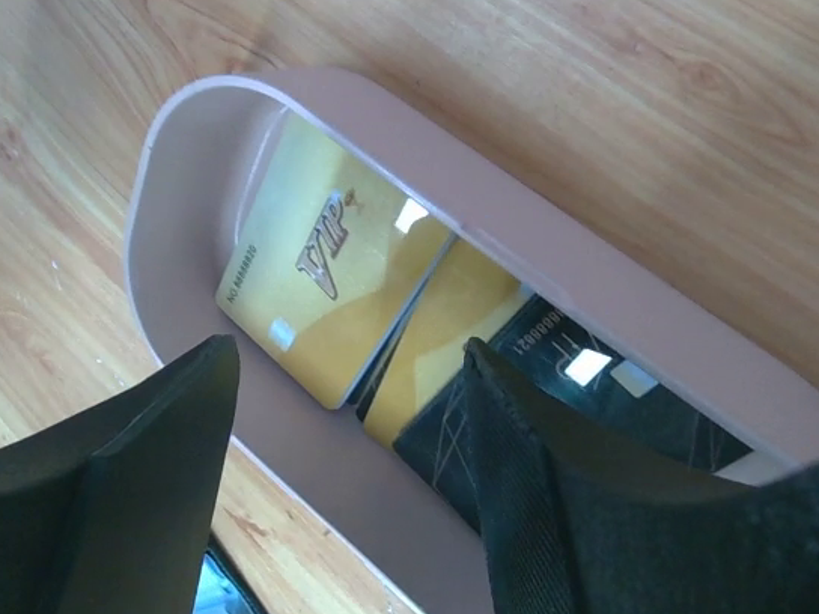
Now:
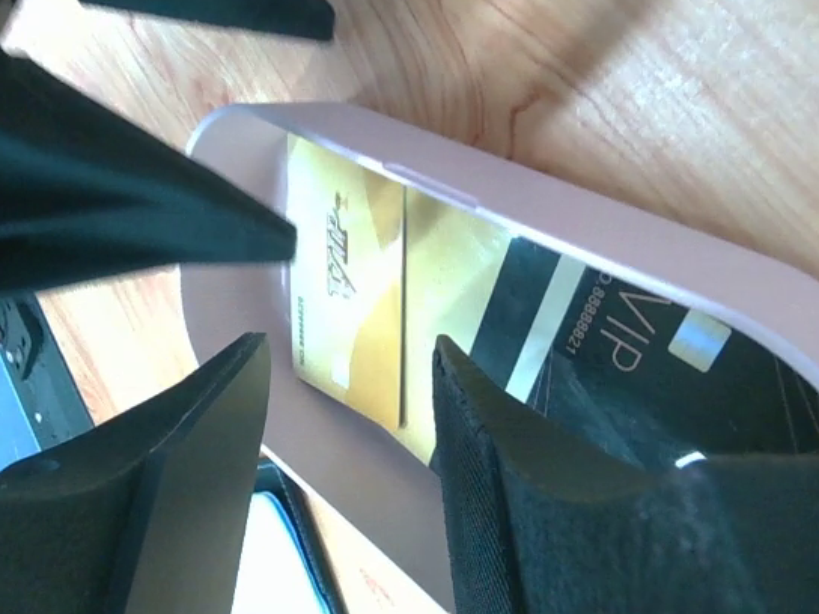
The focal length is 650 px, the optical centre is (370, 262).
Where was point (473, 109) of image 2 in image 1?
hidden
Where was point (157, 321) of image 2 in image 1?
[9, 360]
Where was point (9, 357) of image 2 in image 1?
out of view
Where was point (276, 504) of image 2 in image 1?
hidden
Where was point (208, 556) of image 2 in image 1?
on the gripper
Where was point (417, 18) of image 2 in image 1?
[136, 27]
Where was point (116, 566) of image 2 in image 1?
on the gripper
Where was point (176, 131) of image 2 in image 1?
out of view
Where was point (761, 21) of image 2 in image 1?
out of view
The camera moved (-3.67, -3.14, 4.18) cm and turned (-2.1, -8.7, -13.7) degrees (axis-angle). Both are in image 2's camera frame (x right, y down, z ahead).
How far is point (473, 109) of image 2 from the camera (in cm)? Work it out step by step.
Same point in image 1: hidden, so can't triangulate
Depth: about 17.1 cm
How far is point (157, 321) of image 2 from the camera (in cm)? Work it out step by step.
Same point in image 1: (9, 360)
Lens distortion: small
Without the rotation = (9, 360) rotated by (2.1, 8.7, 13.7) degrees = (120, 259)
Disparity in y = 259 - 321 = -62 px
Pixels from centre = 259 - 262 = -3 px
Depth = (focal length * move down - pixels from centre * move ahead) / disparity = (650 * (-3.14) - (-3) * 4.18) / (-62) = (-2041 - (-12.54)) / (-62) = -2028.46 / (-62) = 32.7 cm
